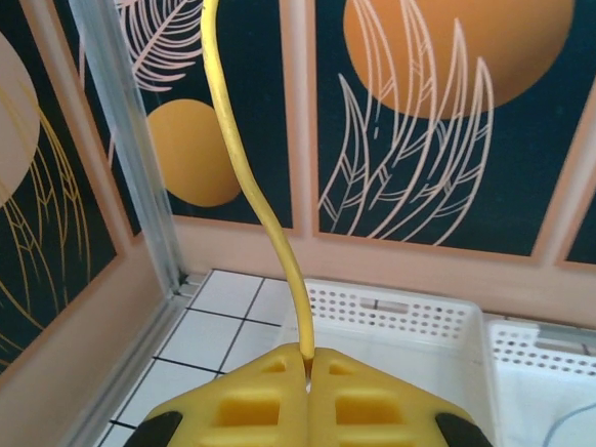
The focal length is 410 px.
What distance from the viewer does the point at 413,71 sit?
18.47 inches

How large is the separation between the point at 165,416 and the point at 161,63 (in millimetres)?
563

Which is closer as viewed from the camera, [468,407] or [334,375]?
[334,375]

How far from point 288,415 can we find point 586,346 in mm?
575

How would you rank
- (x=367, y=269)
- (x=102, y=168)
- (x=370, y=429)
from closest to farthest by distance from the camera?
1. (x=370, y=429)
2. (x=102, y=168)
3. (x=367, y=269)

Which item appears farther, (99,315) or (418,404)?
(99,315)

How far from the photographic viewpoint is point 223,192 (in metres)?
0.643

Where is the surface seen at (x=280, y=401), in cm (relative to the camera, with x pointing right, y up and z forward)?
(-0.3, -3.1, 7.0)

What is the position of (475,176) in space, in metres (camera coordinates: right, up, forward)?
(0.231, 0.061, 0.523)

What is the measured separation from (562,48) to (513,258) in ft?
0.930

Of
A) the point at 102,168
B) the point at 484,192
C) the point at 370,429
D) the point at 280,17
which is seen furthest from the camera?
the point at 102,168

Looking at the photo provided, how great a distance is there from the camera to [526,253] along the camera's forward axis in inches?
22.32

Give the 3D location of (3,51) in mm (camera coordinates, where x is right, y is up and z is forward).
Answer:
(-306, 178, 417)

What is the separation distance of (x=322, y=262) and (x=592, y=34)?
0.450m

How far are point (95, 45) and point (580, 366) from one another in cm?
75.2

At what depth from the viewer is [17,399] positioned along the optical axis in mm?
469

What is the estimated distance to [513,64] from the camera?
43.9cm

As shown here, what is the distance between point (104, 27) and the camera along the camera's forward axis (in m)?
0.514

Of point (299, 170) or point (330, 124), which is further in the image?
point (299, 170)

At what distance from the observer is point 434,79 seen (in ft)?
1.537

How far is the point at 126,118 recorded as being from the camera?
58.3 cm

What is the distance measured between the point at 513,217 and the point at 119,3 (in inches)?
23.06

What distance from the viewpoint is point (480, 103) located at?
0.470 meters
